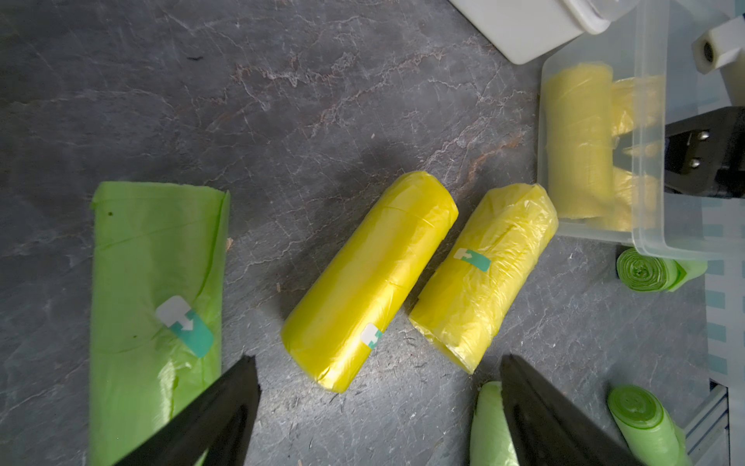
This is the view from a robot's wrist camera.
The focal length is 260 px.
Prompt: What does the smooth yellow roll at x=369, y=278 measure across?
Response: Approx. 4.8 cm

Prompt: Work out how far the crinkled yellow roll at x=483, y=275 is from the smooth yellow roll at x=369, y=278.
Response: Approx. 8.5 cm

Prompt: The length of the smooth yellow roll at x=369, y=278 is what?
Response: Approx. 12.8 cm

